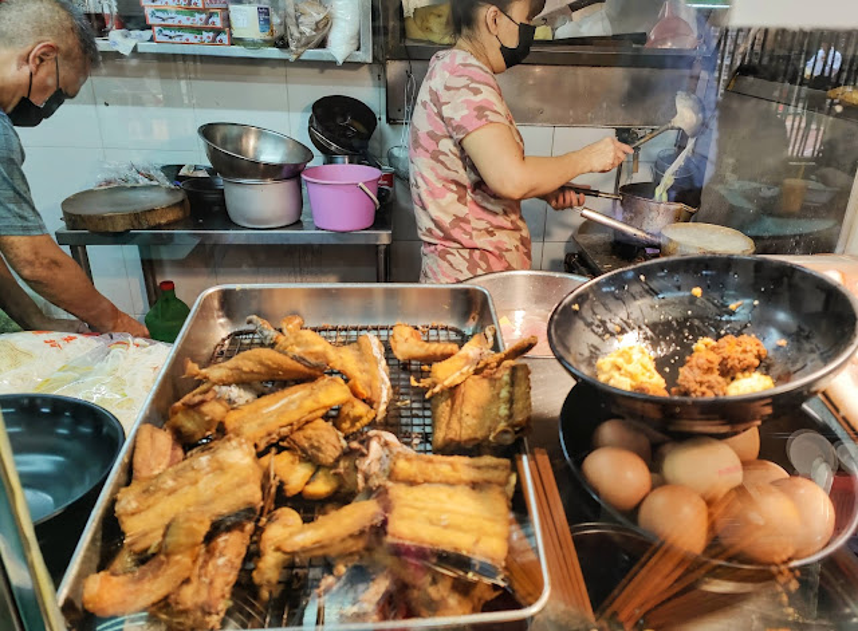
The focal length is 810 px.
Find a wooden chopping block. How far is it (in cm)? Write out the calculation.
Location: (125, 208)
Edge pixels: (63, 212), (188, 204)
Size in the image = √((188 − 63)² + (212 − 204)²) = 125 px
Physical size ≈ 39.0 cm
Distance = focal length × physical size / size in the image = 810 × 39.0 / 125 = 252.7 cm
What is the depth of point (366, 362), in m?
1.249
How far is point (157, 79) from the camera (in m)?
2.972
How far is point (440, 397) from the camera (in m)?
1.189
